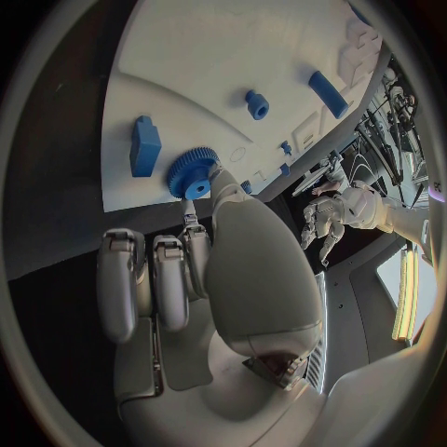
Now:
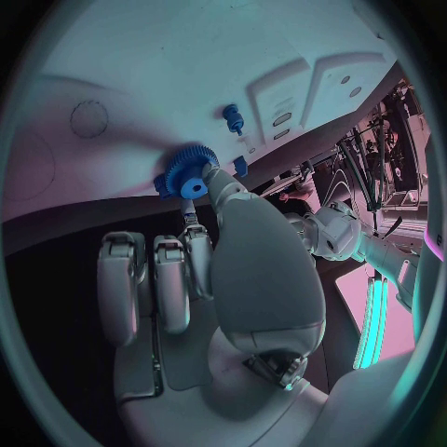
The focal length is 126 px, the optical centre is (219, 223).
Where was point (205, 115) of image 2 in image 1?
[274, 148]
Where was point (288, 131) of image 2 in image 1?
[312, 142]
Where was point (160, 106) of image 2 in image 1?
[260, 148]
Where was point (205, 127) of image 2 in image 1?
[272, 153]
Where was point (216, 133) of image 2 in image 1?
[276, 155]
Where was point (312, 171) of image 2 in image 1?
[340, 159]
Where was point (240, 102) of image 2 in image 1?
[288, 139]
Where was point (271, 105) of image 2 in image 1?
[302, 136]
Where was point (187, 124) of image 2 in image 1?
[266, 153]
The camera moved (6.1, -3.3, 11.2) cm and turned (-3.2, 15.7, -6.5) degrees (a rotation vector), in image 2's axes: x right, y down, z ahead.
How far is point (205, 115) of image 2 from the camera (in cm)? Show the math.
In image 1: (274, 148)
Lens distortion: too large to triangulate
Estimated depth ≈ 8.6 cm
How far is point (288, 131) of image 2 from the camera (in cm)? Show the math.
In image 1: (312, 142)
Lens distortion: too large to triangulate
Estimated depth ≈ 15.2 cm
